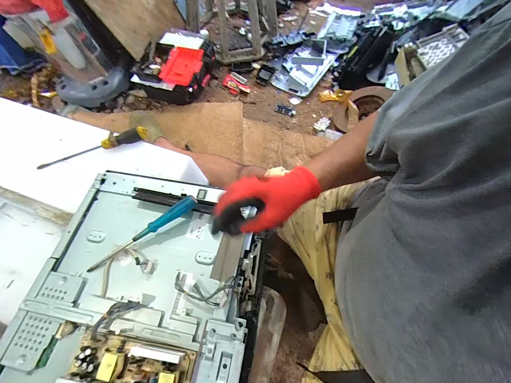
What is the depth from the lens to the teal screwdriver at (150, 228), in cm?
45.6
